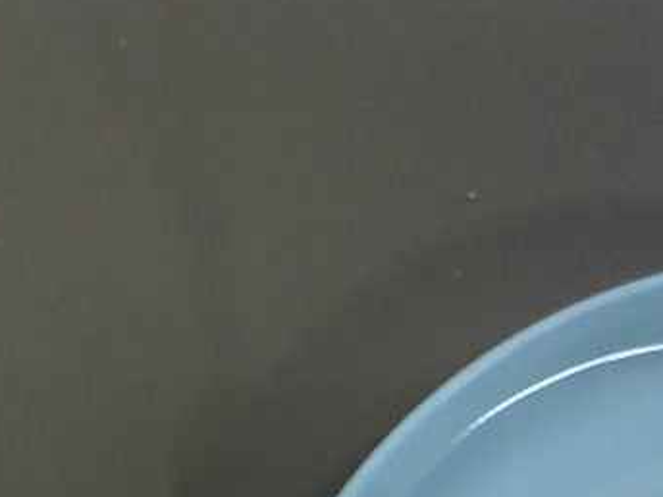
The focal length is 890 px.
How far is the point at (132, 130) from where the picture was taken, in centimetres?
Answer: 15.9
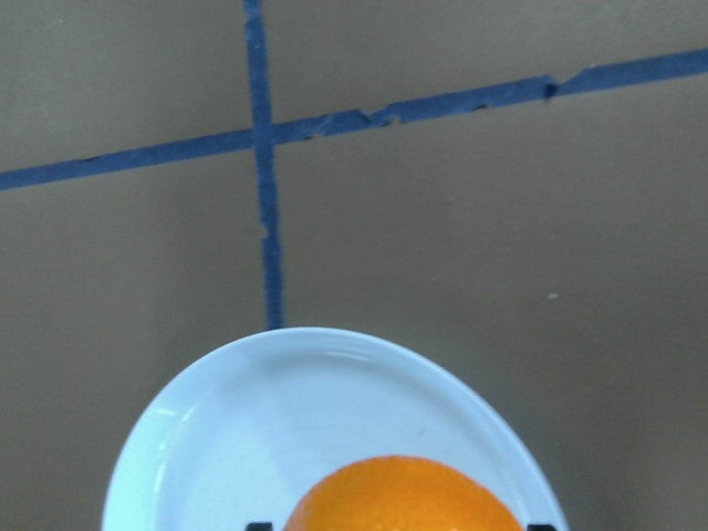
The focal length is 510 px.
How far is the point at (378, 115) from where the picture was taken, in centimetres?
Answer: 23.9
